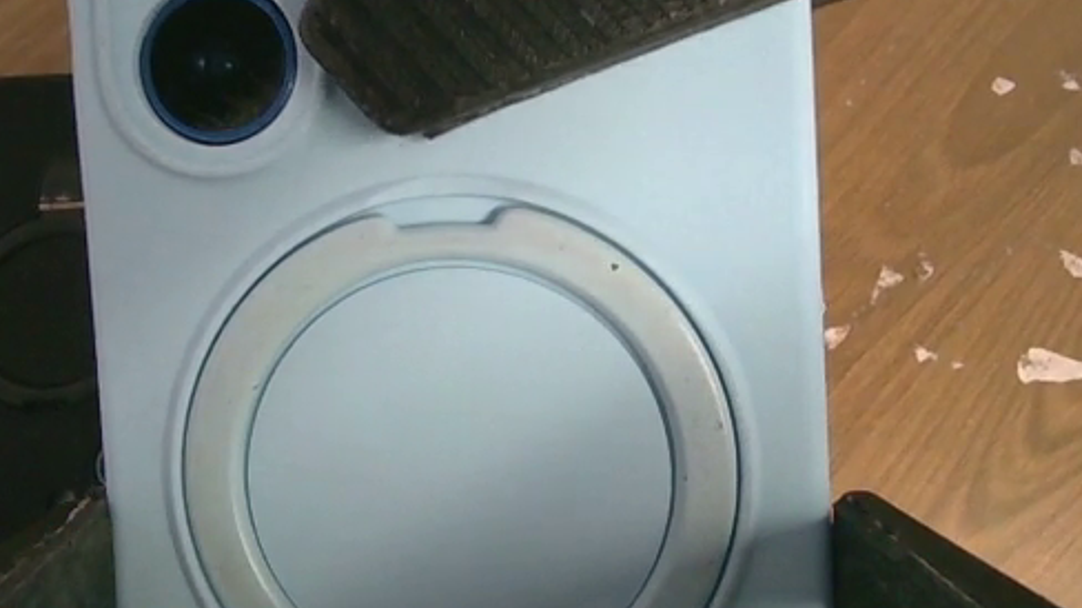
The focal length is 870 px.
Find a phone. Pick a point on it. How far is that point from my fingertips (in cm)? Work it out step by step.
Where the fingertips would meet: at (473, 554), depth ≈ 9.5 cm
Phone: at (462, 404), depth ≈ 8.5 cm
Forward = object depth − fingertip depth = 8.5 − 9.5 = -1.0 cm
Right of the fingertips ≈ -0.1 cm
Down from the fingertips ≈ -1.8 cm
Straight-line distance = √(forward² + right² + down²) = √((-1.0)² + (-0.1)² + (-1.8)²) = 2.1 cm
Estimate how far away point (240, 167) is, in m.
0.085
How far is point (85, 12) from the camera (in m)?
0.086
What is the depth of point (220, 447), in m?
0.085
